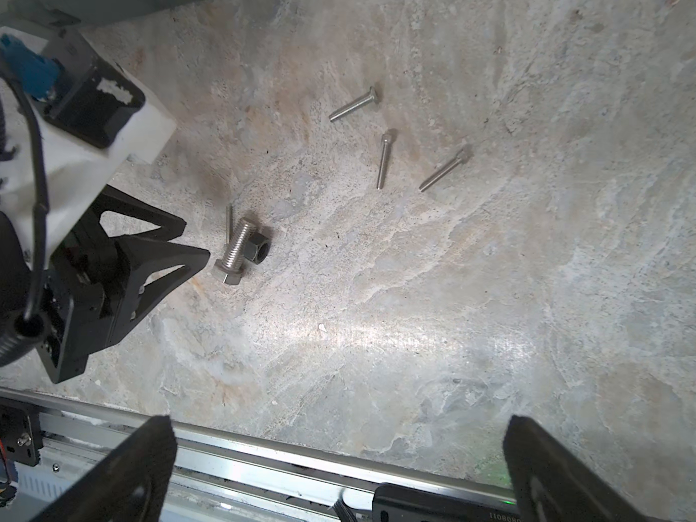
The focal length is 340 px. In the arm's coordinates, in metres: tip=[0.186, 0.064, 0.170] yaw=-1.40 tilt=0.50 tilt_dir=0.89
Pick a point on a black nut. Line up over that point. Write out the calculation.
Black nut: pixel (258, 245)
Where the gripper would land: (408, 293)
Offset right in the picture ~ -0.110 m
Offset up in the picture ~ 0.031 m
Picture right, in the arm's axes = (cos(yaw), sin(yaw)) = (cos(-1.40), sin(-1.40)) = (0.170, -0.985)
Picture up, in the arm's axes = (-sin(yaw), cos(yaw)) = (0.985, 0.170)
Move = offset right * picture right + offset up * picture up = -0.110 * (0.170, -0.985) + 0.031 * (0.985, 0.170) = (0.012, 0.114) m
Target = tip + move = (0.186, 0.064) + (0.012, 0.114) = (0.198, 0.178) m
Distance to move = sqrt(0.012**2 + 0.114**2) = 0.115 m
Lined up before moving (within 0.02 m)? 0.115 >= 0.02, so no
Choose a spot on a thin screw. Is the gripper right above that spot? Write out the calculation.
Thin screw: pixel (369, 97)
Where the gripper would land: (408, 293)
Offset right in the picture ~ -0.027 m
Offset up in the picture ~ 0.127 m
Picture right, in the arm's axes = (cos(yaw), sin(yaw)) = (cos(-1.40), sin(-1.40)) = (0.170, -0.985)
Picture up, in the arm's axes = (-sin(yaw), cos(yaw)) = (0.985, 0.170)
Move = offset right * picture right + offset up * picture up = -0.027 * (0.170, -0.985) + 0.127 * (0.985, 0.170) = (0.121, 0.048) m
Target = tip + move = (0.186, 0.064) + (0.121, 0.048) = (0.307, 0.112) m
Distance to move = sqrt(0.121**2 + 0.048**2) = 0.130 m
Lined up (within 0.02 m)? 0.130 >= 0.02, so no
